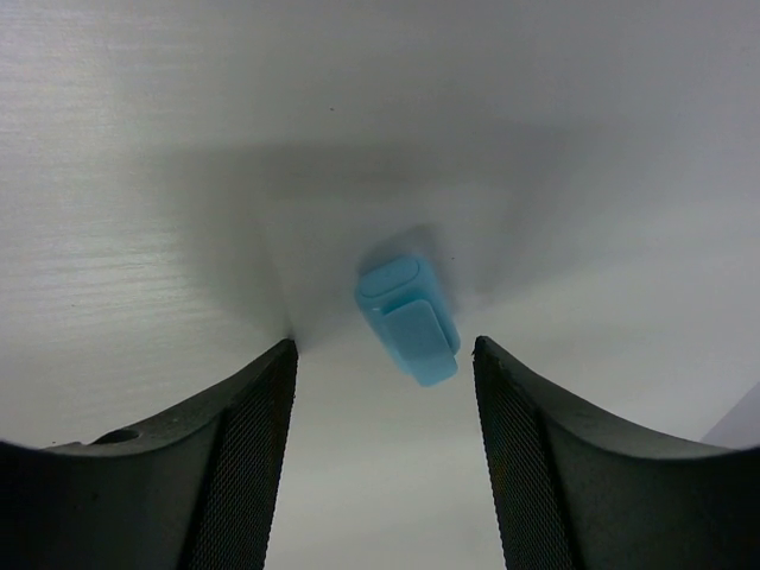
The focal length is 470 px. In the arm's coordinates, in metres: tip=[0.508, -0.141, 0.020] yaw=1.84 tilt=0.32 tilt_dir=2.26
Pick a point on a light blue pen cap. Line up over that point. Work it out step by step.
Light blue pen cap: pixel (407, 318)
Where the gripper would land: (381, 345)
Offset right in the picture ≈ 0.005 m
Offset up in the picture ≈ 0.021 m
Picture right, in the arm's axes = (cos(yaw), sin(yaw)) = (cos(1.84), sin(1.84)) = (-0.266, 0.964)
Picture up, in the arm's axes = (-sin(yaw), cos(yaw)) = (-0.964, -0.266)
Move = offset right × picture right + offset up × picture up = 0.005 × (-0.266, 0.964) + 0.021 × (-0.964, -0.266) = (-0.022, -0.001) m
New position = tip + move = (0.508, -0.141) + (-0.022, -0.001) = (0.486, -0.142) m
Length of the move = √((-0.022)² + (-0.001)²) = 0.022 m
Lined up before the move (within 0.02 m)? 0.022 ≥ 0.02, so no
